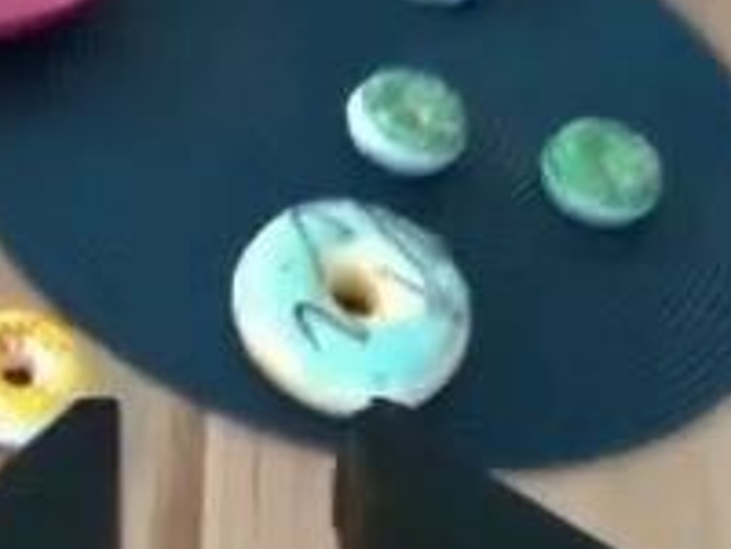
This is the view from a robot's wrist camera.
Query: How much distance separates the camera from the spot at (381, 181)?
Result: 50.0cm
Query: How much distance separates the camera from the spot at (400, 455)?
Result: 9.6cm
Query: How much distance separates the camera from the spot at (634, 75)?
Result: 59.6cm
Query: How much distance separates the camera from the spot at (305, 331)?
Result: 40.6cm
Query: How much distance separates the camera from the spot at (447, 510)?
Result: 8.5cm
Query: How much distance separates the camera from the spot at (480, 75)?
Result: 56.5cm
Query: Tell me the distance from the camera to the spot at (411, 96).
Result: 51.2cm
